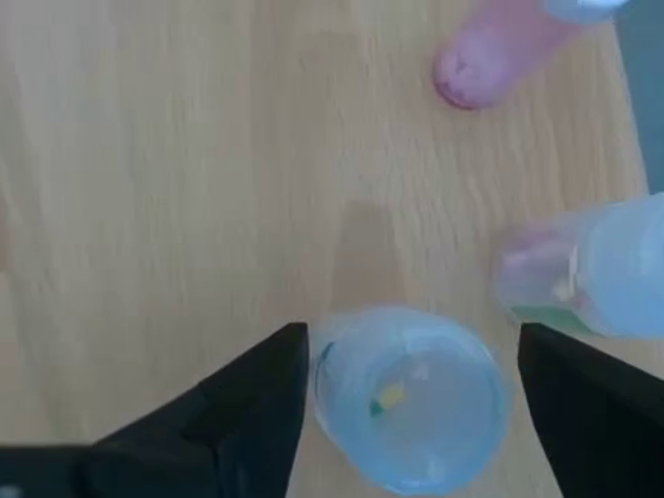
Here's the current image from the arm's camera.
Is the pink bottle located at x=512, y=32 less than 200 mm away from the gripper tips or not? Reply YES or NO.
YES
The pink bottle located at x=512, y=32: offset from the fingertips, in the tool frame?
right by 26 mm; up by 68 mm; forward by 38 mm
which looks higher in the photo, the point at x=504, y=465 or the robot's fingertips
the robot's fingertips
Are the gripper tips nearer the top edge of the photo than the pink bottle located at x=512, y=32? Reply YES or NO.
NO
